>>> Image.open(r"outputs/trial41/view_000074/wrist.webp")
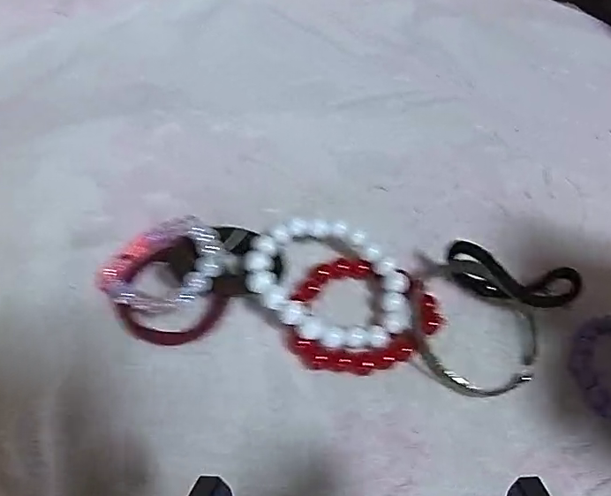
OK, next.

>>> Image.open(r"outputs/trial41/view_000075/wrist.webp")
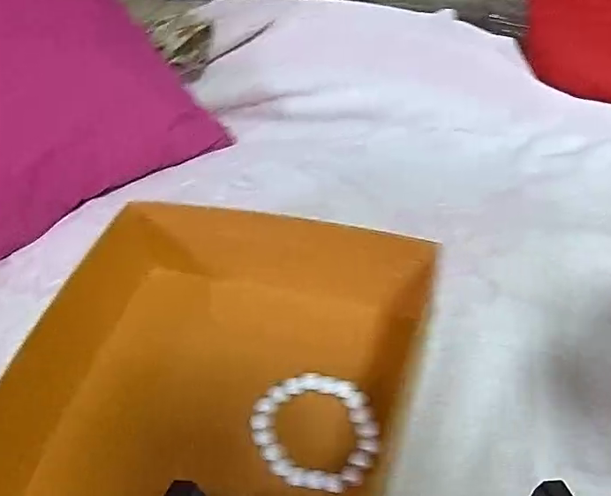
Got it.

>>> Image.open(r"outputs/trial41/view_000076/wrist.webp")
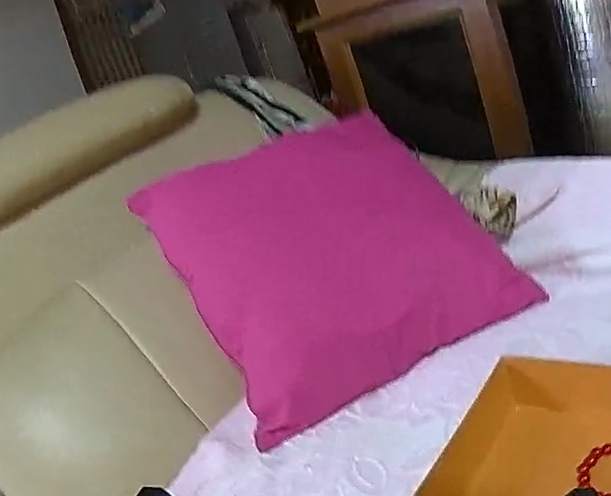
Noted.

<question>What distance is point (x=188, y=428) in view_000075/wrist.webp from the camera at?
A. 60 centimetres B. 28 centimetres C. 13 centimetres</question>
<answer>B</answer>
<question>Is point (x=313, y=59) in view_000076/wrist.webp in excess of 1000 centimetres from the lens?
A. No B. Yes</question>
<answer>A</answer>
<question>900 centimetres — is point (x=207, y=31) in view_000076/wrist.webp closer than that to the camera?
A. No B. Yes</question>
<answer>B</answer>
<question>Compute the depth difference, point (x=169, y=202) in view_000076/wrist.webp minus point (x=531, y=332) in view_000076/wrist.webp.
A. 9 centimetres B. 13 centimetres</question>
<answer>A</answer>
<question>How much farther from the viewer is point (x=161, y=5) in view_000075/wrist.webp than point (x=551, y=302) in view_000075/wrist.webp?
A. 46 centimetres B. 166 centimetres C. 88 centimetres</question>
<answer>A</answer>
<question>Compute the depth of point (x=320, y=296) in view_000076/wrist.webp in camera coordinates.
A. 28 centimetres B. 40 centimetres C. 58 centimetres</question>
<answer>C</answer>
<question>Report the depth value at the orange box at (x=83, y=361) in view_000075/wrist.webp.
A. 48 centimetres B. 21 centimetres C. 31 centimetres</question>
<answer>C</answer>
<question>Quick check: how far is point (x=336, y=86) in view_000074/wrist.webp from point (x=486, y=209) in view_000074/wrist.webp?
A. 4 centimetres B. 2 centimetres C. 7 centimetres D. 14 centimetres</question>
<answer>D</answer>
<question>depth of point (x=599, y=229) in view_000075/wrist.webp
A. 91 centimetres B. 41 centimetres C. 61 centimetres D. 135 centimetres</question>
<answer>B</answer>
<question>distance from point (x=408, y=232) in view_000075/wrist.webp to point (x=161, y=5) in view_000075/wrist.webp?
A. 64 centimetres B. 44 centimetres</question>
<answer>A</answer>
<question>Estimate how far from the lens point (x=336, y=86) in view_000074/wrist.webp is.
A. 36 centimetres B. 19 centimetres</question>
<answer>A</answer>
